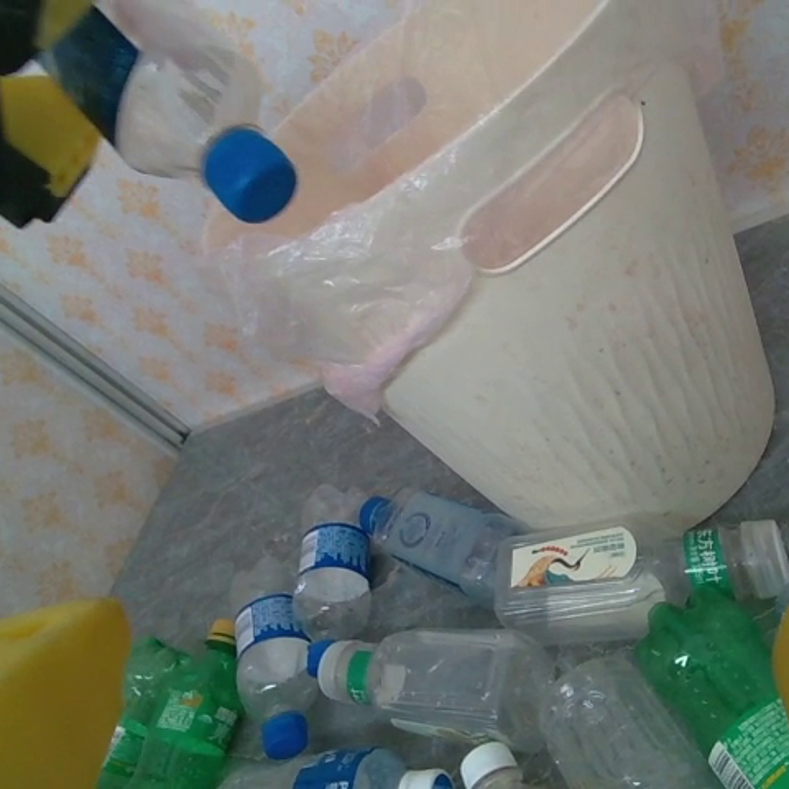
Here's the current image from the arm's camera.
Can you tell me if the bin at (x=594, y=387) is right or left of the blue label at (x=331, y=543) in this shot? Right.
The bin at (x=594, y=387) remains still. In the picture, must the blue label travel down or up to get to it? Up.
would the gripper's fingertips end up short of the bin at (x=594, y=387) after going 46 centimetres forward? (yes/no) No.
